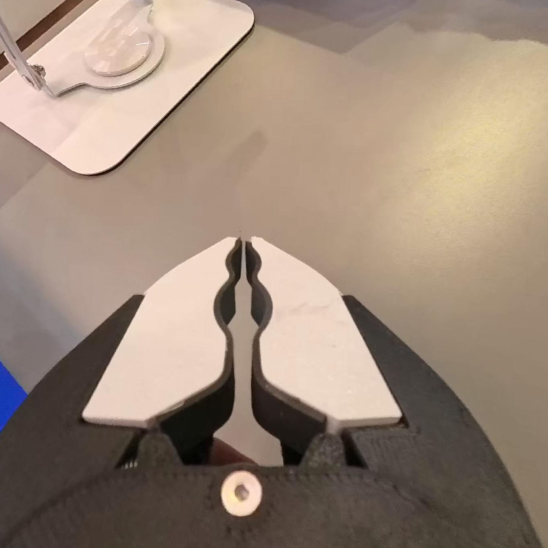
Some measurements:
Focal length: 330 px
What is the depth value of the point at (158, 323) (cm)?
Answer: Around 8.2 centimeters.
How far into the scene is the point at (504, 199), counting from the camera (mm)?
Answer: 227 millimeters.
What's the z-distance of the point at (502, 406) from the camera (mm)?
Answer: Estimated at 185 millimeters.
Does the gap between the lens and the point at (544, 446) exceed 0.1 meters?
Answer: yes
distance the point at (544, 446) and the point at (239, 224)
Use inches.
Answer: roughly 8.1 inches
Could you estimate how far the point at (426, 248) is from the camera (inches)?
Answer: The depth is 8.5 inches.
